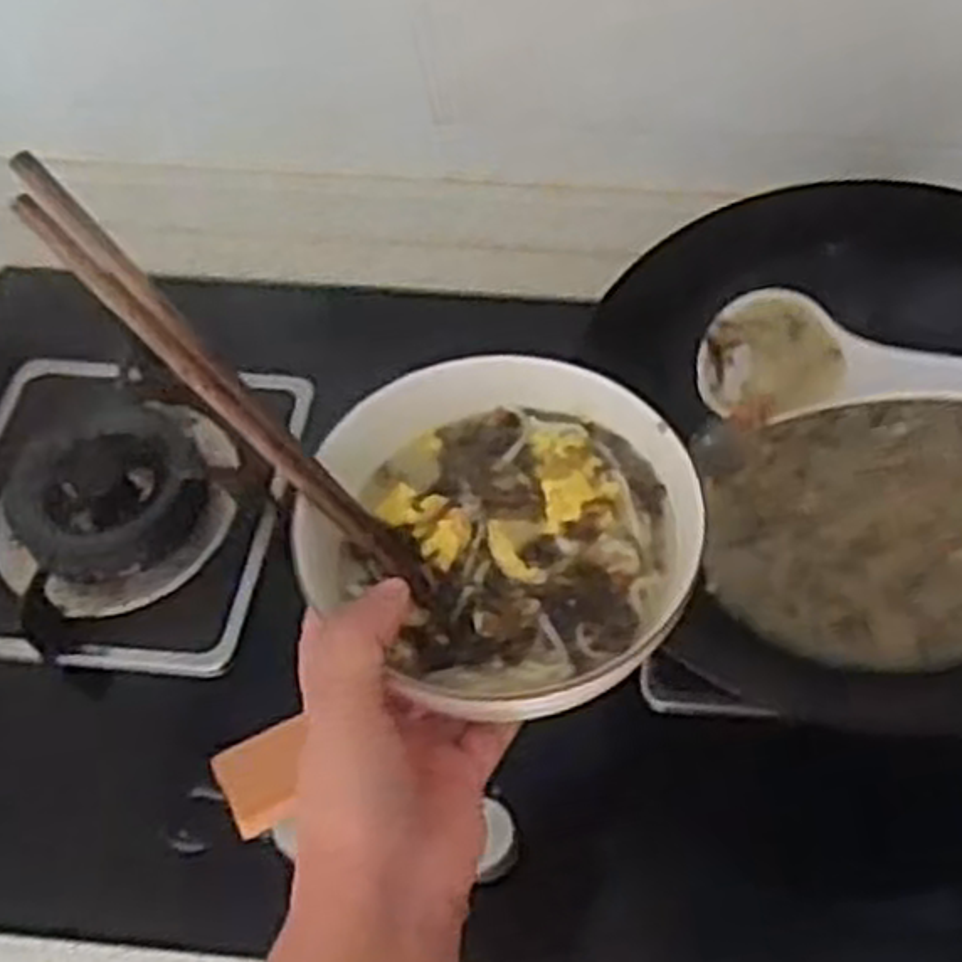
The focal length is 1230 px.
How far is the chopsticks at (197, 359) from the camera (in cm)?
44.3
